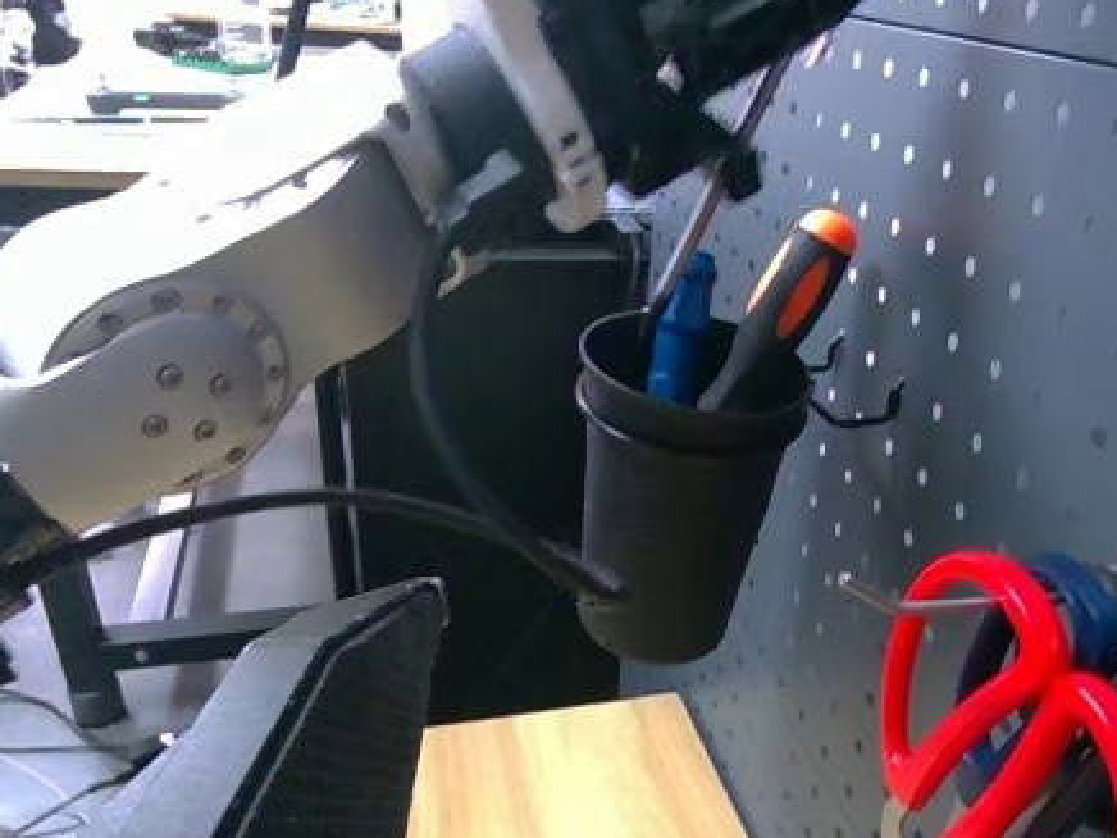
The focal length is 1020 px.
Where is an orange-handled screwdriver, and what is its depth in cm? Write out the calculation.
Pixel: (795, 290)
Opposite edges: (751, 298), (807, 334)
Size in the image = sqrt((807 - 751)**2 + (334 - 298)**2) = 67 px
Physical size ~ 2.3 cm
Depth = focal length * physical size / size in the image = 1020 * 2.3 / 67 = 35.0 cm
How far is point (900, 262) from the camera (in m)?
0.34
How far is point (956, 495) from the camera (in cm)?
31.5
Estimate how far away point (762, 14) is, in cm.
24.6
